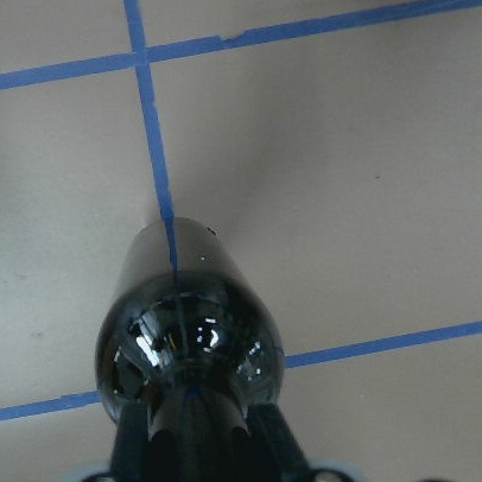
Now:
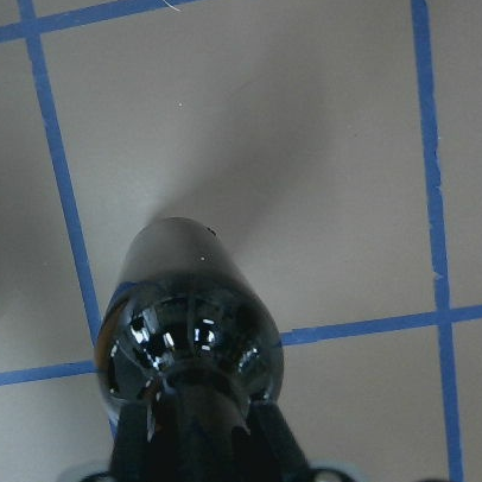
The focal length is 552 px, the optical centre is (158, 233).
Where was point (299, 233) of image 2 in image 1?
[60, 310]
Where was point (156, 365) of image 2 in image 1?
moved
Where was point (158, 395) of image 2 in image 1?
moved
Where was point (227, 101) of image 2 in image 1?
out of view
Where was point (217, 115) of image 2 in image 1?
out of view
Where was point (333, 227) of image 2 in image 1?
[90, 304]
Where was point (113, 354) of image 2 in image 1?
moved
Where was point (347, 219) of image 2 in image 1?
[102, 296]
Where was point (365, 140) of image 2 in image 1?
[112, 228]
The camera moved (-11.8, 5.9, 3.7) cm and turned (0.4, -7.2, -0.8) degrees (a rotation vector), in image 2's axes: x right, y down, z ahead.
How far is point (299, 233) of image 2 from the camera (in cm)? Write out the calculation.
In image 1: (60, 310)
Lens distortion: small
Without the rotation = (60, 310) rotated by (-0.4, 7.2, 0.8) degrees = (129, 312)
Shift in x = 129 - 299 = -170 px
Pixels from centre = 129 - 158 = -29 px
Depth = (focal length × move right - pixels from centre × move ahead) / shift = (552 × (-11.8) - (-29) × 3.7) / (-170) = (-6513.6 - (-107.3)) / (-170) = -6406.3 / (-170) = 37.7 cm
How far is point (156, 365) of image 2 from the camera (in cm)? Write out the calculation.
In image 1: it moved, so can't triangulate
Depth by eye ≈ 18.4 cm
